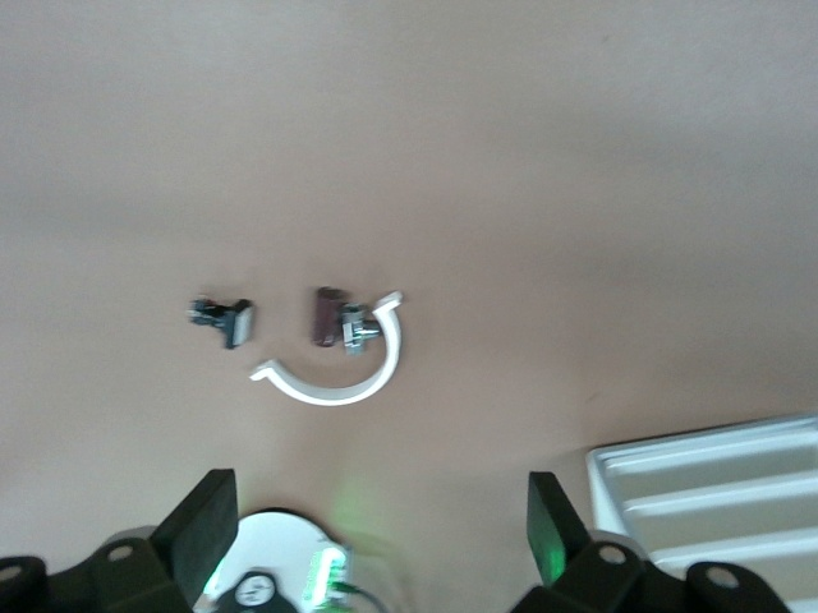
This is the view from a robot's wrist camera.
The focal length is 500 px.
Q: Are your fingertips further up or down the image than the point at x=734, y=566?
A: up
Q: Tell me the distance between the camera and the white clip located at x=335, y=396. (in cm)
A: 59.4 centimeters
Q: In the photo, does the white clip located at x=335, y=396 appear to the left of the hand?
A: yep
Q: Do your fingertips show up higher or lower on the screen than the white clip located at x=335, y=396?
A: lower
